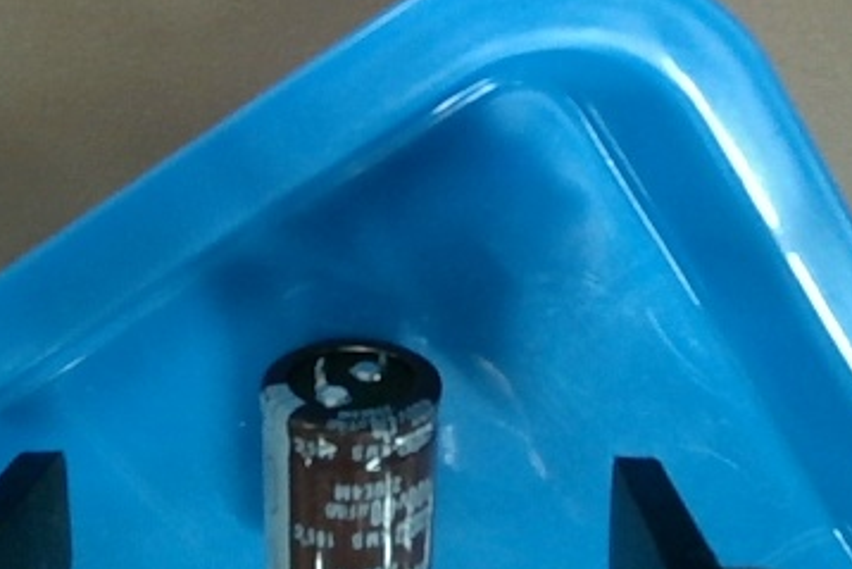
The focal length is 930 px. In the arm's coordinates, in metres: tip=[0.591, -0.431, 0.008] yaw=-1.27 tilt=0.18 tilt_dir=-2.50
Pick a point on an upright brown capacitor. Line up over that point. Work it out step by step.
Upright brown capacitor: at (353, 494)
Spot straight below the gripper: (339, 506)
Error right in the image ≈ 0.003 m
Error up in the image ≈ 0.015 m
Image right, in the arm's axes = (cos(yaw), sin(yaw)) = (cos(-1.27), sin(-1.27)) = (0.296, -0.955)
Image up, in the arm's axes = (-sin(yaw), cos(yaw)) = (0.955, 0.296)
Move = error right · image right + error up · image up = 0.003 · (0.296, -0.955) + 0.015 · (0.955, 0.296) = (0.015, 0.002) m
Target = tip + move = (0.591, -0.431) + (0.015, 0.002) = (0.606, -0.429) m
Length of the move = √(0.015² + 0.002²) = 0.015 m
Lined up before moving (within 0.02 m)? 0.015 < 0.02, so yes
